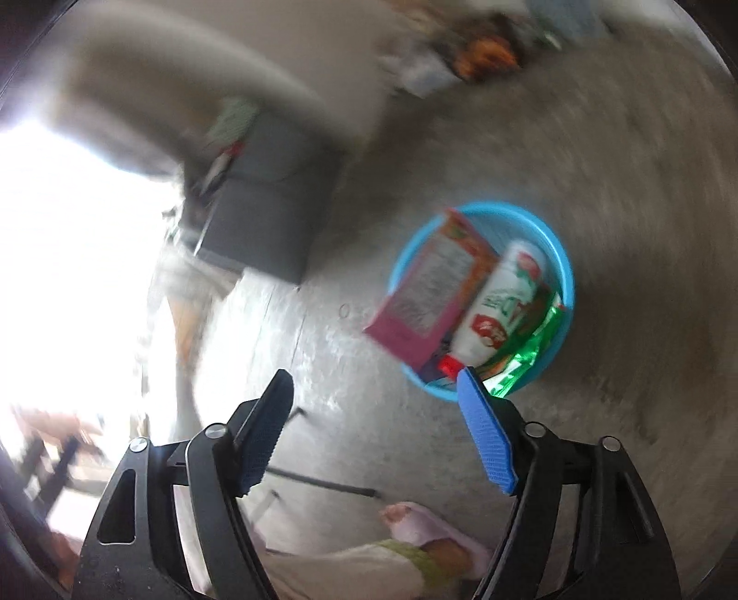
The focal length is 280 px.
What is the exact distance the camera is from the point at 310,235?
102.0 cm

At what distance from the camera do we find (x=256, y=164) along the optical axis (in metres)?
0.854

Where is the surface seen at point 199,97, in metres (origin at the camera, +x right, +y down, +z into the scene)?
(-0.740, -0.872, 0.765)

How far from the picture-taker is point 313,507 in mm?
655

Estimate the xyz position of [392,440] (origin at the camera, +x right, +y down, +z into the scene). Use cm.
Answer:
(3.6, 29.8, 58.2)

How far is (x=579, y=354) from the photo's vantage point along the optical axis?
0.383m

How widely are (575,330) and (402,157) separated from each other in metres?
0.694

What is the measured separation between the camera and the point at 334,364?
0.755 m

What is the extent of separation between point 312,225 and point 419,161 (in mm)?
482

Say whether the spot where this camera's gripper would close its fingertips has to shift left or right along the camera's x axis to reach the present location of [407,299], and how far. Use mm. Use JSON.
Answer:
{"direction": "right", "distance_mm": 38}

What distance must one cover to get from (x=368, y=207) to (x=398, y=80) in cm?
56.4

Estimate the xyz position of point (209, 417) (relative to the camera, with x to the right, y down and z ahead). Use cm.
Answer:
(-91.8, 61.2, 128.3)

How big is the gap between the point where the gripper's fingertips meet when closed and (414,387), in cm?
48.0

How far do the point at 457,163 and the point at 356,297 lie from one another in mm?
449

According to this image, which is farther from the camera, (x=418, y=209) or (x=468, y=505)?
(x=418, y=209)

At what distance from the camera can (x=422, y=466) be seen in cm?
51.7

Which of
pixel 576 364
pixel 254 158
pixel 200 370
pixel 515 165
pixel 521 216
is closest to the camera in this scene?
pixel 521 216

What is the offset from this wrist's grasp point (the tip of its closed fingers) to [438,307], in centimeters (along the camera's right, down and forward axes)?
(7.5, -3.5, 21.1)

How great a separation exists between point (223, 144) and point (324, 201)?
468 mm

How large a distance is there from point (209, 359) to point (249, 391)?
654 mm

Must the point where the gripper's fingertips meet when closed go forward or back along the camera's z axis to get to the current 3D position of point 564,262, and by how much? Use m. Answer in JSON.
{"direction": "forward", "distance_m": 0.125}

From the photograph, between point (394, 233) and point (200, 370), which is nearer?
point (394, 233)

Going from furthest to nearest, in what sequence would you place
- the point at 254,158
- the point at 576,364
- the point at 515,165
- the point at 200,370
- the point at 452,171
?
the point at 200,370, the point at 254,158, the point at 452,171, the point at 515,165, the point at 576,364

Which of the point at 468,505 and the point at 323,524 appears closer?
the point at 468,505

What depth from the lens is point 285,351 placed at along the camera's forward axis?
927mm

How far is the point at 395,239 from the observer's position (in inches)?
28.36

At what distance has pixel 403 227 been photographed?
2.338ft
